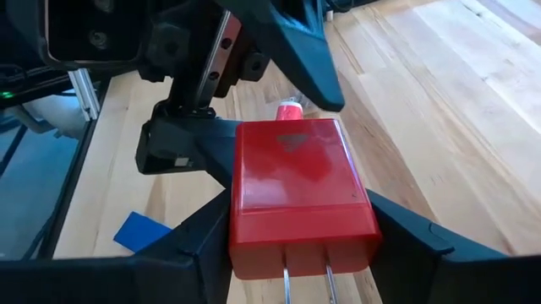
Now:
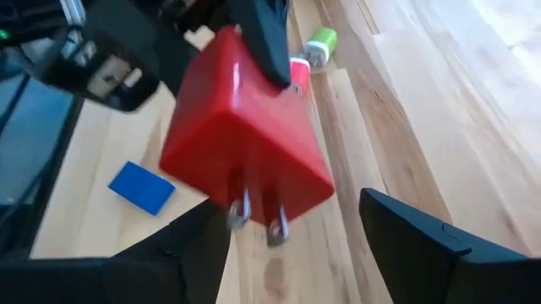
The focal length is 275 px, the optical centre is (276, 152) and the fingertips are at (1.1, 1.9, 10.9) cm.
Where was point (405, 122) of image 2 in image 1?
[396, 153]
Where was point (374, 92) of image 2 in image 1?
[364, 127]
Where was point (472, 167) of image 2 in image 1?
[463, 193]
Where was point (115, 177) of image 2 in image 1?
[119, 229]
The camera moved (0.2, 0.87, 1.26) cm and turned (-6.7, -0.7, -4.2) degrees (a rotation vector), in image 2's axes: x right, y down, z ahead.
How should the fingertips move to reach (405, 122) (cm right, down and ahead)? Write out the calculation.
Same point in image 1: (396, 153)
Lens distortion: small
Corrected for the turn = (396, 153) rotated by (6.7, 0.7, 4.2) degrees = (401, 130)
Disparity in y = 130 - 122 = 8 px, too small to triangulate
Depth by eye ~ 27.9 cm
Right of the camera = (x - centre x) * depth / focal length = (405 - 276) * 27.9 / 275 = 13.1 cm
Down from the camera = (y - centre y) * depth / focal length = (122 - 152) * 27.9 / 275 = -3.0 cm
From the fingertips = (right, down, depth) - fingertips = (13.1, -3.0, 27.9) - (1.1, 1.9, 10.9) = (12.0, -4.9, 17.0) cm
Would closing now pinch that exact spot? no
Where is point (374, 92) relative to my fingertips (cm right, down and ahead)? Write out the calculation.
Same point in image 1: (364, 127)
Lens distortion: small
Corrected for the turn = (364, 127) rotated by (6.7, 0.7, 4.2) degrees = (372, 101)
Disparity in y = 101 - 92 = 9 px, too small to triangulate
Depth by eye ~ 30.4 cm
Right of the camera = (x - centre x) * depth / focal length = (374 - 276) * 30.4 / 275 = 10.8 cm
Down from the camera = (y - centre y) * depth / focal length = (92 - 152) * 30.4 / 275 = -6.6 cm
From the fingertips = (right, down, depth) - fingertips = (10.8, -6.6, 30.4) - (1.1, 1.9, 10.9) = (9.7, -8.5, 19.5) cm
Would closing now pinch that exact spot? no
